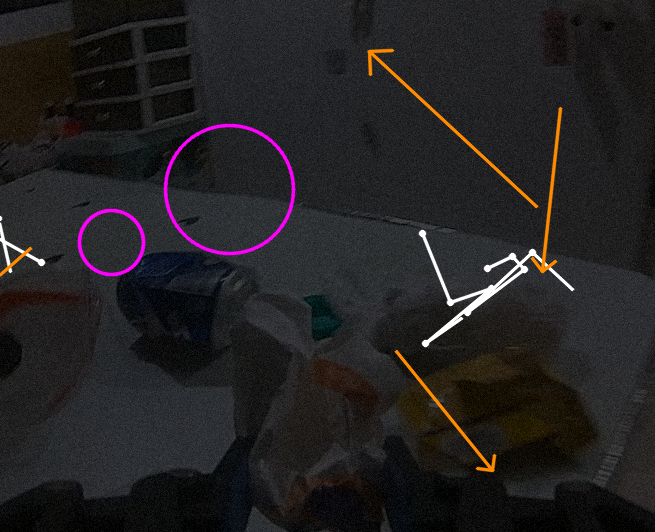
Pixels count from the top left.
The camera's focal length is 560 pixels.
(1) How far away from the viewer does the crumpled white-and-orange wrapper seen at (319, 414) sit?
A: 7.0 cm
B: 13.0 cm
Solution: B
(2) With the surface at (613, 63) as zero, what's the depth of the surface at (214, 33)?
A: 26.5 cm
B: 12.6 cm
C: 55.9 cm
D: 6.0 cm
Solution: C
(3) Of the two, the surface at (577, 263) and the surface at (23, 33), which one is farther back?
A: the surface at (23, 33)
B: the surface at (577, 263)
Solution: A
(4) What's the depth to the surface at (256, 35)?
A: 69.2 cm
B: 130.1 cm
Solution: B
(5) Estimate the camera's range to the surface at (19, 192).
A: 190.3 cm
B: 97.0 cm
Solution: B
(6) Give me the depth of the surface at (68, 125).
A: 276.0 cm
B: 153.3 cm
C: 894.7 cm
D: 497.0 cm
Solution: B
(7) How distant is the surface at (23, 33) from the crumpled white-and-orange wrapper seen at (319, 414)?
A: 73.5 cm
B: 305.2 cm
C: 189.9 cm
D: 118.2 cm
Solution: C
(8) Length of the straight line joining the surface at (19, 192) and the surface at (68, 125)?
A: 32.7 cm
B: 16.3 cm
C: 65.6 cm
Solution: C
